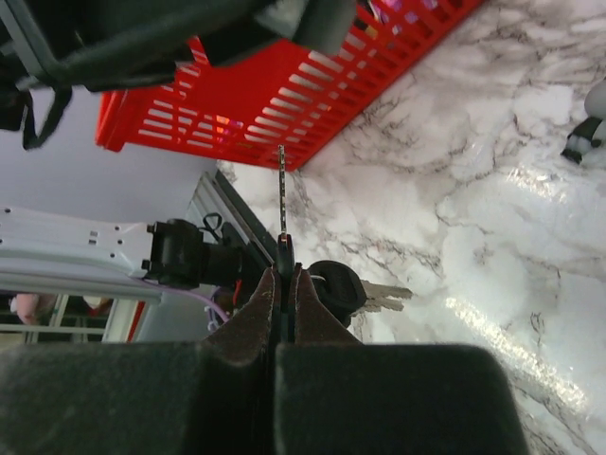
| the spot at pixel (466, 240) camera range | 30.1 cm |
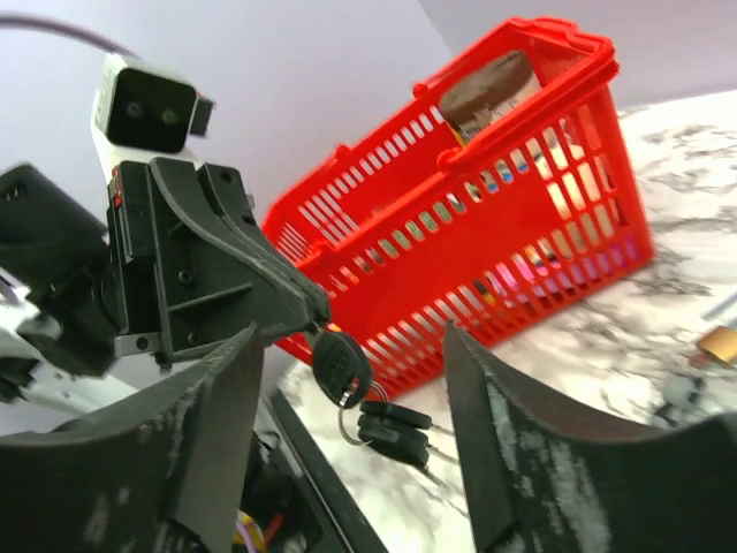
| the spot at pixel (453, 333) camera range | 13.7 cm |
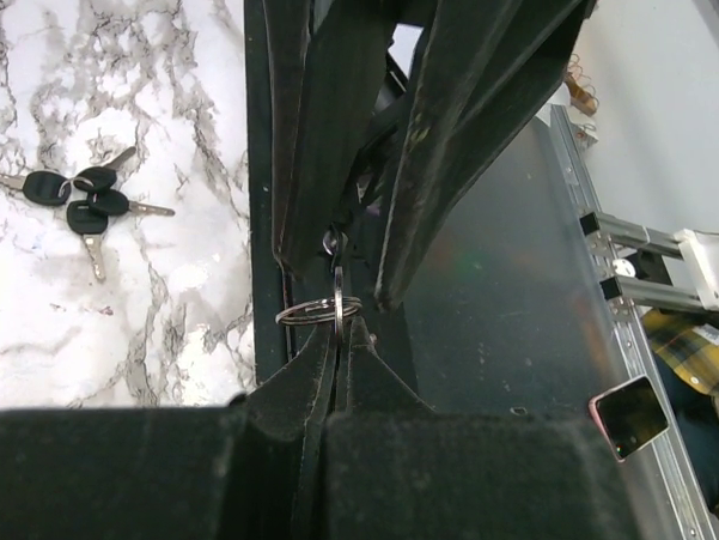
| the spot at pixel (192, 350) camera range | 35.3 cm |
